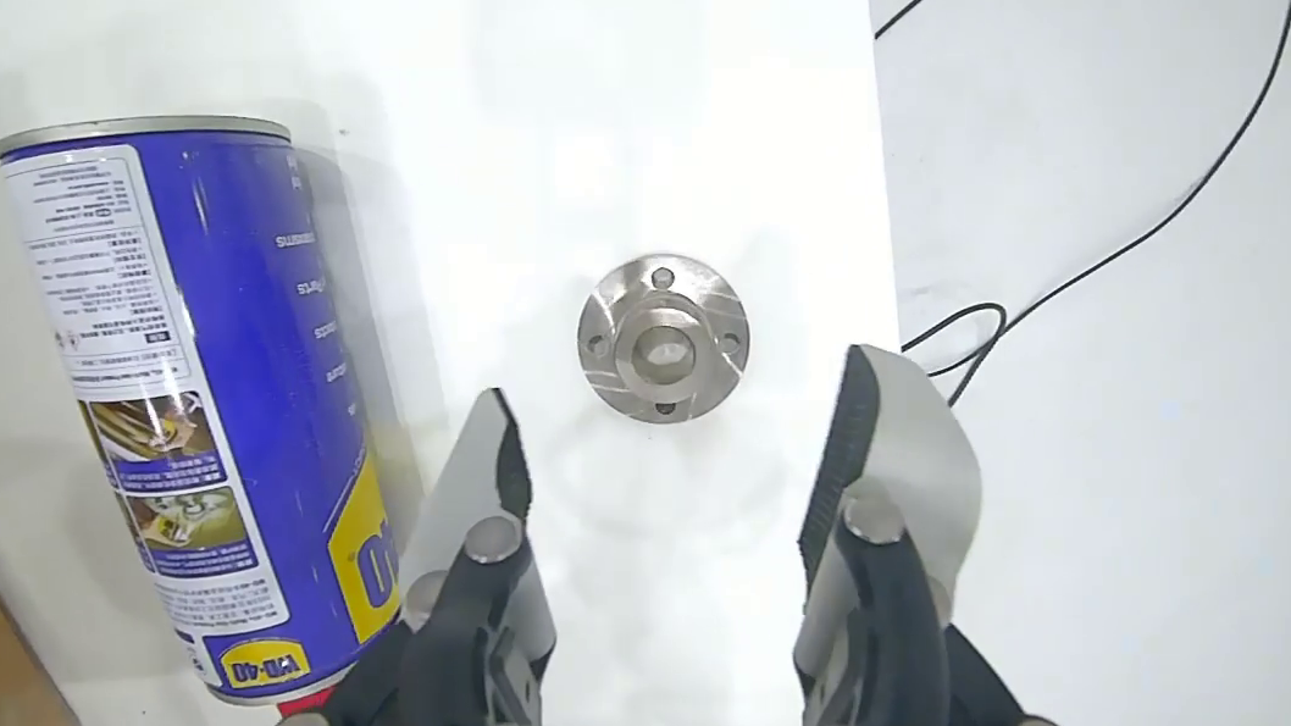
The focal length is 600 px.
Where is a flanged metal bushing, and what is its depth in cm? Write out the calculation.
Position in the image: (665, 332)
Endpoints: (577, 338), (748, 338)
Size in the image = 748 - 577 = 171 px
True size: about 5.4 cm
Depth = focal length * true size / size in the image = 600 * 5.4 / 171 = 18.9 cm
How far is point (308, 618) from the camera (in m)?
0.17
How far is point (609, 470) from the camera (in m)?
0.22
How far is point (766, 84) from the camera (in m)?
0.18
